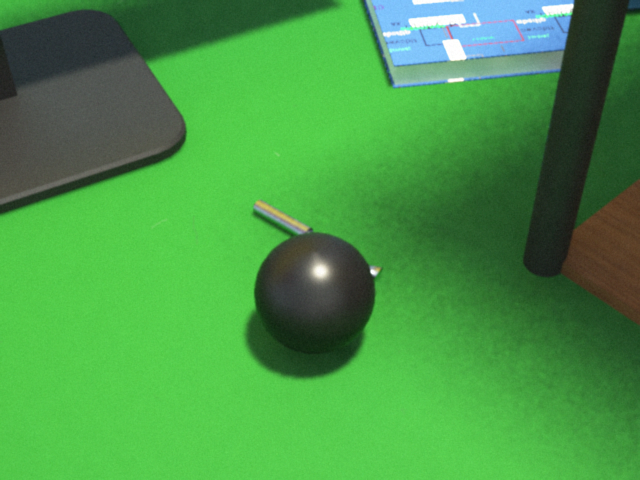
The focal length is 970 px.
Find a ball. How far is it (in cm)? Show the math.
Pixel: (314, 293)
Edge pixels: (314, 232), (314, 353)
Size in the image = 353 - 232 = 121 px
Actual size ≈ 5.5 cm
Depth = focal length * actual size / size in the image = 970 * 5.5 / 121 = 44.1 cm
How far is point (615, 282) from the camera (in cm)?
48.4
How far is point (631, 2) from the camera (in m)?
0.662
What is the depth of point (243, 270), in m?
0.503
